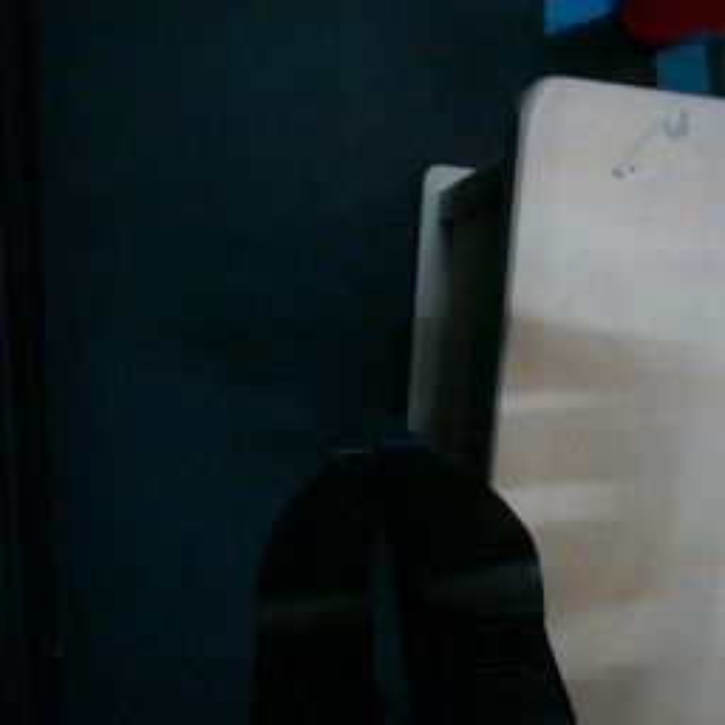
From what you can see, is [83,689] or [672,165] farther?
[83,689]

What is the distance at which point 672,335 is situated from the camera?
0.12 m

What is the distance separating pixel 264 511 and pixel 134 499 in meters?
0.07

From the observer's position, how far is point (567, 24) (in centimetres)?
20.9

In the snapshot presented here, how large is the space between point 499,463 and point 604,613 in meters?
0.05

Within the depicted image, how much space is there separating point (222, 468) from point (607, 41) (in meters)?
0.25

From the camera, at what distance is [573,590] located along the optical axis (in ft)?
0.41

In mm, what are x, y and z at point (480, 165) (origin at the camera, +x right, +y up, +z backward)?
(56, 75, -215)

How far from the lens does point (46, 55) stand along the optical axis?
192 millimetres

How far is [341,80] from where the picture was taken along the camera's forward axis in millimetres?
204

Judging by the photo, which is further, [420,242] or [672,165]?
[420,242]

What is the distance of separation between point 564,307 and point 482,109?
12.9 centimetres

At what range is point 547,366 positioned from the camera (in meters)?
0.11

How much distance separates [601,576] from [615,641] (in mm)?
18

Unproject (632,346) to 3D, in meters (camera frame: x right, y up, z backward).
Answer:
(0.071, 0.004, -0.116)

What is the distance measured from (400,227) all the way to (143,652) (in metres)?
0.22

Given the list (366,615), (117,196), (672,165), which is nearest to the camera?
(366,615)

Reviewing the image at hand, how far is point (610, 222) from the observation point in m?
0.11

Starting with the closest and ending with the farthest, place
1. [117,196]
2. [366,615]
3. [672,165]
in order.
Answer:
[366,615] < [672,165] < [117,196]

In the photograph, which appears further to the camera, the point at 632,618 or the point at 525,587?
the point at 632,618

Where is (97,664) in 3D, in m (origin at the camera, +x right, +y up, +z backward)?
(-0.143, -0.118, -0.234)

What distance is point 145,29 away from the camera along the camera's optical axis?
0.19 m

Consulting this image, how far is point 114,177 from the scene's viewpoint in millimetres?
201
